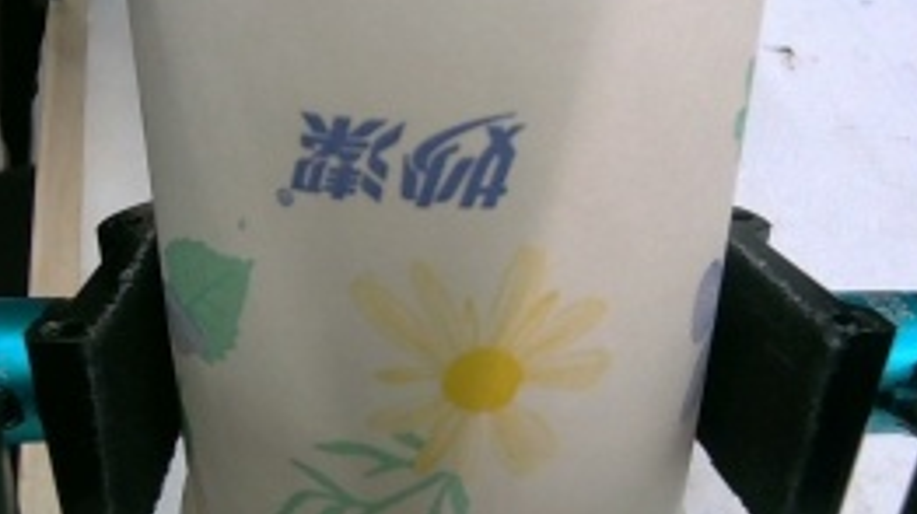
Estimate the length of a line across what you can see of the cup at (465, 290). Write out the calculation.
Physical size: about 5.9 cm
Endpoints: (169, 290), (719, 290)
Size in the image = 719 - 169 = 550 px
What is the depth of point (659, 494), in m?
0.088
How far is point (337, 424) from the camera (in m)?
0.075
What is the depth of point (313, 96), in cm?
6.4
